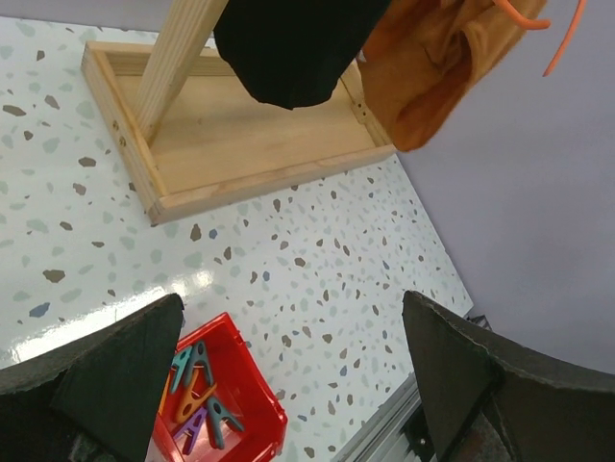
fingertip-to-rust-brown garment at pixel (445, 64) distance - 13.5 in
